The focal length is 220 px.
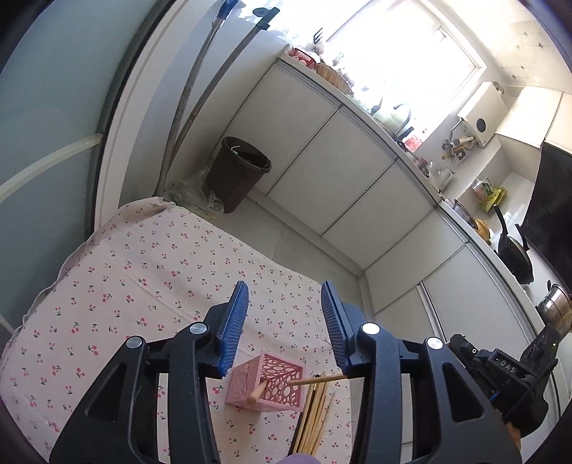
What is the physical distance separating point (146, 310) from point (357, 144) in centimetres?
108.7

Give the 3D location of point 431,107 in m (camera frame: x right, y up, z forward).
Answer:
(1.181, 1.024, 1.280)

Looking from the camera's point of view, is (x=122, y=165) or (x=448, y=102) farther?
(x=448, y=102)

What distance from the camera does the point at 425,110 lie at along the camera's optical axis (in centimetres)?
130.7

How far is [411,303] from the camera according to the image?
903 mm

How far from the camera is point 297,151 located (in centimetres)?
106.7

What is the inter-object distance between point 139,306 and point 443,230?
127.3 centimetres

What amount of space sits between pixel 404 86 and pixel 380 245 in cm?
127.7

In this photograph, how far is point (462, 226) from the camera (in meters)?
0.822

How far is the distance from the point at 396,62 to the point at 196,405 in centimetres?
200.5

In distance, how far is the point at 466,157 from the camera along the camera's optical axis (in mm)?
1304

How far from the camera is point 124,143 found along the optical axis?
10.04 inches

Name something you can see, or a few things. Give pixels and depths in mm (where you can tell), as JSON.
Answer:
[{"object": "cherry-print cloth", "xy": [143, 271], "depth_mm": 324}, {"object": "brown bin", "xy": [238, 175], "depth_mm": 882}, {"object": "pink perforated holder", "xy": [266, 384]}]

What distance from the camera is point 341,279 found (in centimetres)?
130.2

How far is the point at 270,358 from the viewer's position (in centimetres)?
26.9

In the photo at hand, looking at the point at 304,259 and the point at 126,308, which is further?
the point at 304,259

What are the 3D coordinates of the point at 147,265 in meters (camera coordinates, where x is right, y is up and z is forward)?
(-0.250, -0.057, 0.337)

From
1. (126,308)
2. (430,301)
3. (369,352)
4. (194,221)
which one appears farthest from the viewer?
(430,301)
